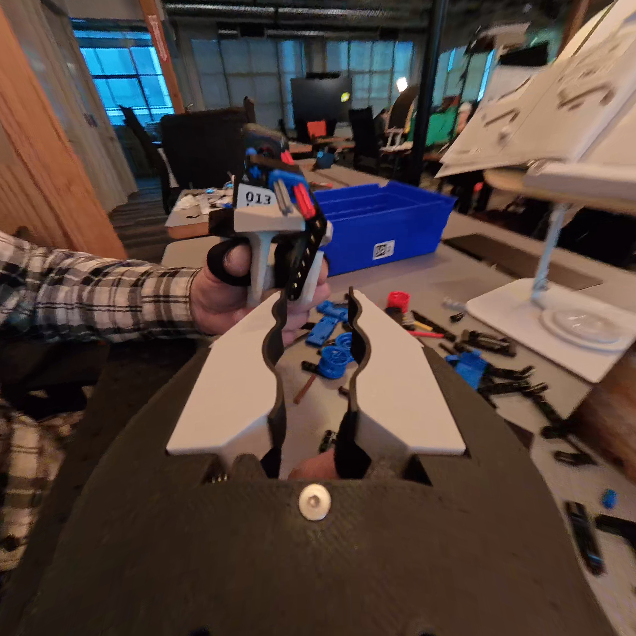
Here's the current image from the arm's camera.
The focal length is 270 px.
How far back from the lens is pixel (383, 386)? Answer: That's 78 millimeters.
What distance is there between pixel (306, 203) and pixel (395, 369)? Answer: The distance is about 71 millimeters.
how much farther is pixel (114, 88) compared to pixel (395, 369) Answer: Pixel (114, 88) sits 4640 millimeters further back.
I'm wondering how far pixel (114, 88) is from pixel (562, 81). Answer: It's about 7004 millimeters.
